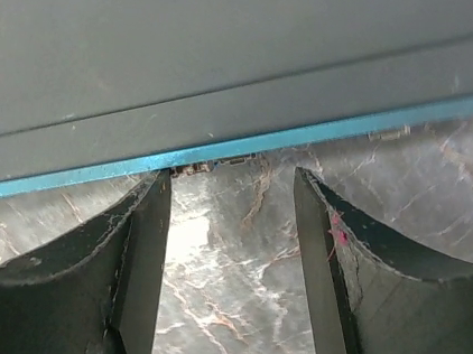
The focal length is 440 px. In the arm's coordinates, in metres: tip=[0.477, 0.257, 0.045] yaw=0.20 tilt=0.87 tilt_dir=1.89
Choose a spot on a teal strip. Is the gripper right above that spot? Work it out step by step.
Teal strip: at (465, 106)
Spot straight below the gripper: (243, 172)
Error right in the image ≈ 0.069 m
Error up in the image ≈ 0.025 m
Image right, in the arm's axes = (cos(yaw), sin(yaw)) = (cos(0.20), sin(0.20)) = (0.980, 0.199)
Image up, in the arm's axes = (-sin(yaw), cos(yaw)) = (-0.199, 0.980)
Move = error right × image right + error up × image up = 0.069 × (0.980, 0.199) + 0.025 × (-0.199, 0.980) = (0.063, 0.038) m
Goal = tip + move = (0.477, 0.257) + (0.063, 0.038) = (0.540, 0.295) m
Length of the move = √(0.063² + 0.038²) = 0.074 m
Lined up (within 0.02 m)? 0.074 ≥ 0.02, so no
